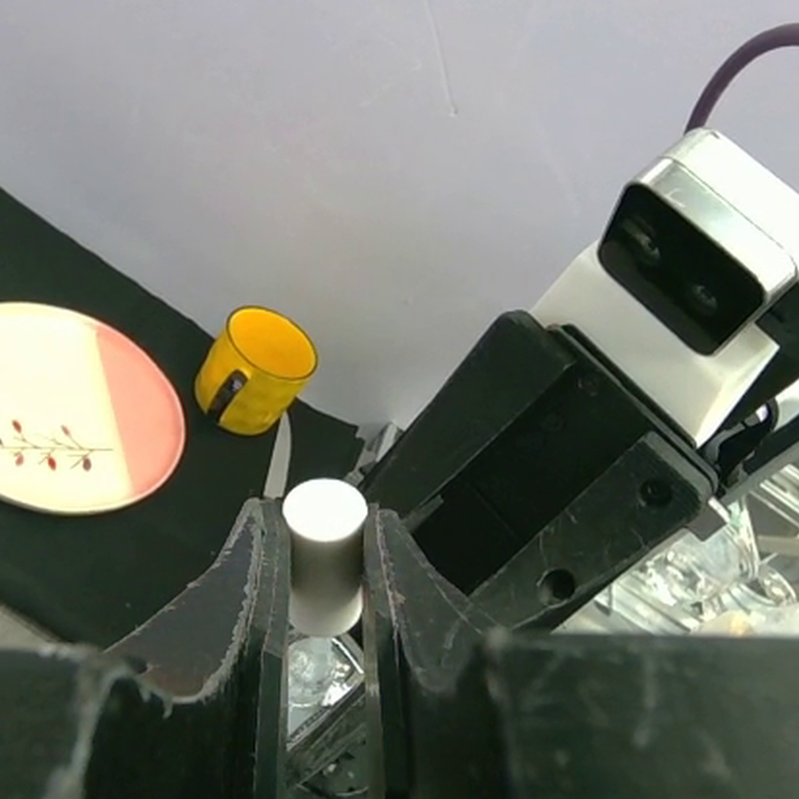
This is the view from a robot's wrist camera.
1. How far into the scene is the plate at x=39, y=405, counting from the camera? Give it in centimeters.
58.8 cm
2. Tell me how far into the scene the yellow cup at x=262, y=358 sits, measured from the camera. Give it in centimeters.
66.1 cm
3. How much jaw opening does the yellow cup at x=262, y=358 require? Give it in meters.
0.083 m
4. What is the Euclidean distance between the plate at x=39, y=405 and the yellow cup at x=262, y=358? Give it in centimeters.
18.6 cm
